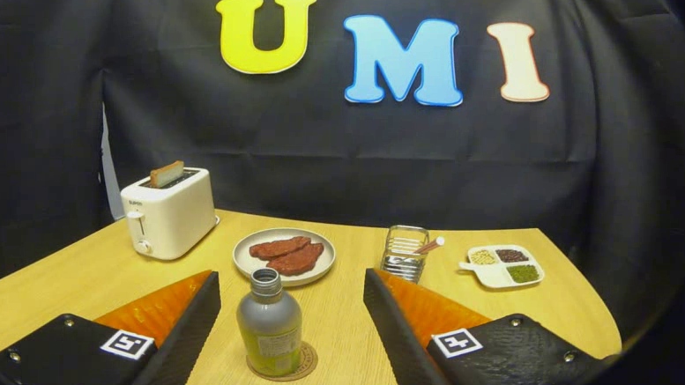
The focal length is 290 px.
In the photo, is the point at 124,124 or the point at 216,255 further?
the point at 124,124

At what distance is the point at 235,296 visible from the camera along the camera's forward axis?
430 mm

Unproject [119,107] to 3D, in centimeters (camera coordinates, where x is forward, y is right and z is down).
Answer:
(84.1, -87.1, -37.0)

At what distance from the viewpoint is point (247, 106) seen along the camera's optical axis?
80.3 centimetres

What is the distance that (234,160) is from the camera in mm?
865

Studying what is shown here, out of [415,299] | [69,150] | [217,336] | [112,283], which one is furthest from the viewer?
[69,150]

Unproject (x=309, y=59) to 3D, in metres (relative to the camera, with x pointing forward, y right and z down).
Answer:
(0.739, -0.083, -0.434)

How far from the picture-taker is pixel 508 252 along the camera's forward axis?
0.56 meters

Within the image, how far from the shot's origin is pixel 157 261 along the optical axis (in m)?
0.50

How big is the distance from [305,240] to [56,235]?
94.9 cm

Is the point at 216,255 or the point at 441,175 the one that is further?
the point at 441,175

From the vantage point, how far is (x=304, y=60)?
0.74 metres

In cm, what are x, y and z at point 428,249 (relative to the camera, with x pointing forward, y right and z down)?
(45.5, 14.4, 10.9)

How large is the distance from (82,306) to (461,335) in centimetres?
55.6

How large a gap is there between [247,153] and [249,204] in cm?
19.3

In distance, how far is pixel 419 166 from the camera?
2.571 ft

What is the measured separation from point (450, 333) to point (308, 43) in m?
0.85

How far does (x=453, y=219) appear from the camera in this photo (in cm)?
81.1

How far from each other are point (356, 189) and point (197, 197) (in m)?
0.44

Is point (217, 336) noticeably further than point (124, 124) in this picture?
No

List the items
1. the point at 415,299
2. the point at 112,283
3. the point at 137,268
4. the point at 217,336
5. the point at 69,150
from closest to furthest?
1. the point at 415,299
2. the point at 217,336
3. the point at 112,283
4. the point at 137,268
5. the point at 69,150

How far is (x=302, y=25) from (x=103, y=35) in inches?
35.24

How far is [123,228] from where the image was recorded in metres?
0.60
